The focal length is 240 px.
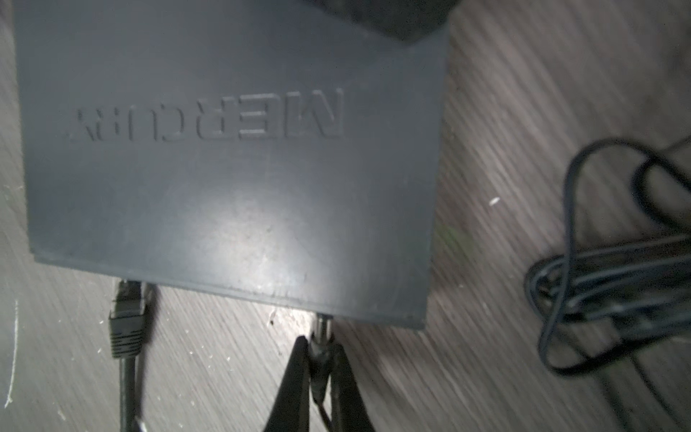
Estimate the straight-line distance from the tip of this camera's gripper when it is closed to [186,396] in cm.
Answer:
8.3

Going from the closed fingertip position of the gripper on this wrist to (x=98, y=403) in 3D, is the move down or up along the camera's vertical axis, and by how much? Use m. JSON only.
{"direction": "down", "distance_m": 0.051}

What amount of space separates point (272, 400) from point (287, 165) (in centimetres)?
9.7

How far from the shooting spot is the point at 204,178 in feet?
0.261

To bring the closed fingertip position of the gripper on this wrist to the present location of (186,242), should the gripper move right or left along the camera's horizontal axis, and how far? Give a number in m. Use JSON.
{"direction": "left", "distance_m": 0.049}

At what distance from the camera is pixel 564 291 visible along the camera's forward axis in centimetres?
7.1

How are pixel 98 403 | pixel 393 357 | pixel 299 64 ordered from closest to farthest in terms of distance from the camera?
pixel 299 64, pixel 393 357, pixel 98 403

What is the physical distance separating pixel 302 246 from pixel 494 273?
2.50 inches

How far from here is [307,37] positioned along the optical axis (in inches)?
2.62

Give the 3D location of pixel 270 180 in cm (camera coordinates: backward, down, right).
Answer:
(-7.3, -1.0, -1.8)

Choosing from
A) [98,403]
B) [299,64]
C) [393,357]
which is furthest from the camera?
[98,403]

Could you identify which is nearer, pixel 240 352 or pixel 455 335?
pixel 455 335

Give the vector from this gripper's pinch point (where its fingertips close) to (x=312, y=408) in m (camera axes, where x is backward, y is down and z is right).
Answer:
(-0.002, 0.020, -0.006)

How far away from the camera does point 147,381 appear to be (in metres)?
0.127

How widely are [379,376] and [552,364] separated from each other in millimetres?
56

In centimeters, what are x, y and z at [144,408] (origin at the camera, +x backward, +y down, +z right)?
(-13.0, 9.6, -10.0)

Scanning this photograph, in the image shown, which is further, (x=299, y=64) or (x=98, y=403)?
(x=98, y=403)

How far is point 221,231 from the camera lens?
79 mm

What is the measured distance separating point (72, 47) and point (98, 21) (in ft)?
0.050

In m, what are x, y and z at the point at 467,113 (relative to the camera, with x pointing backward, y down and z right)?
(-0.077, -0.032, 0.044)

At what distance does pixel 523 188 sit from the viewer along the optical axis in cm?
7.5

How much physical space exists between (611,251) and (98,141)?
0.175 m

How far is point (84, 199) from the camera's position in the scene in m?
0.095

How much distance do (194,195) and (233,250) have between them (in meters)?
0.022

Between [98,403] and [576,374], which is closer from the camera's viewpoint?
[576,374]

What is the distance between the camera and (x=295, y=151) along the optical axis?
0.070 meters

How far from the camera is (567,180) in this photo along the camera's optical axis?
72 millimetres
